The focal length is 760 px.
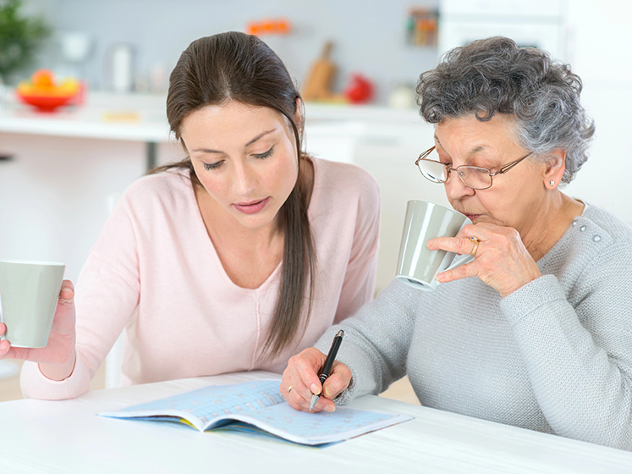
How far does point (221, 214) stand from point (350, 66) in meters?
3.89

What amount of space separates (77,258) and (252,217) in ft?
8.15

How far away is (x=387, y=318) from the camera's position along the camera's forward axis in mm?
1326

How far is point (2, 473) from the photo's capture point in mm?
808

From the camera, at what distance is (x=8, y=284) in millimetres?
909

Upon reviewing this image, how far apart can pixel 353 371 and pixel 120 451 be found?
0.41m

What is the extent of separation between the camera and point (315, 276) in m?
1.47

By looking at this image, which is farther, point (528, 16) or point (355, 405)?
point (528, 16)

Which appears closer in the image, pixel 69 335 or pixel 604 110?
pixel 69 335

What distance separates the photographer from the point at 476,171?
1121mm

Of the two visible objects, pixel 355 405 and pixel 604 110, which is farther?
pixel 604 110

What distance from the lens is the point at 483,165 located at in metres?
1.12

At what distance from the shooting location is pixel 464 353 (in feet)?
3.92

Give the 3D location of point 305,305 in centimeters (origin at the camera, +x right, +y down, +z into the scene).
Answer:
(-2, 13, 146)

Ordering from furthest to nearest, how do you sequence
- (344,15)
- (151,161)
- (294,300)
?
(344,15) > (151,161) > (294,300)

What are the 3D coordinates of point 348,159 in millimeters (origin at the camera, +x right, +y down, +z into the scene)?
(114, -274, 2686)

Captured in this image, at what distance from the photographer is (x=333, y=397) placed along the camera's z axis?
3.59ft

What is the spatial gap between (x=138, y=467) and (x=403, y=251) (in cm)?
43

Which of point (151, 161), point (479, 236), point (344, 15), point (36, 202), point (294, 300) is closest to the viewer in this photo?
point (479, 236)

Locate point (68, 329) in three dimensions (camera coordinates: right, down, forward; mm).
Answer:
(-351, 132, 1077)

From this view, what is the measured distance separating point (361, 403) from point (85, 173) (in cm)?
261

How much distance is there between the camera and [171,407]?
1.00 meters

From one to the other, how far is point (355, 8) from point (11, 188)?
8.47 ft
